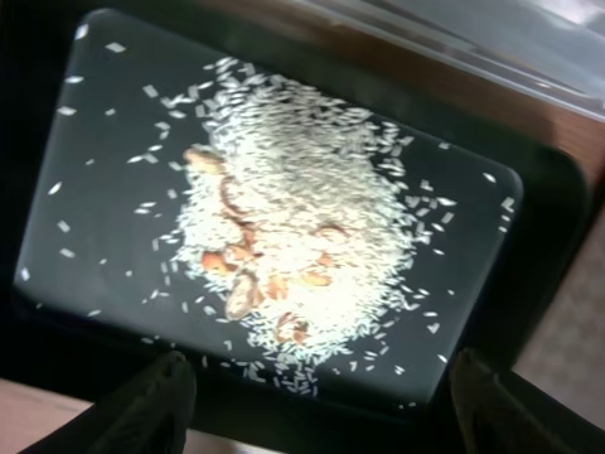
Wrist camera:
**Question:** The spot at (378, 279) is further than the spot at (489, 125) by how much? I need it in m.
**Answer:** Roughly 0.030 m.

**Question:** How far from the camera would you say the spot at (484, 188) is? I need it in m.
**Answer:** Roughly 0.224 m.

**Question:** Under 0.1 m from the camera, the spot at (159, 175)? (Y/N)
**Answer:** N.

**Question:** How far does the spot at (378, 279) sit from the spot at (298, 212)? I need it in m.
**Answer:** Roughly 0.060 m.

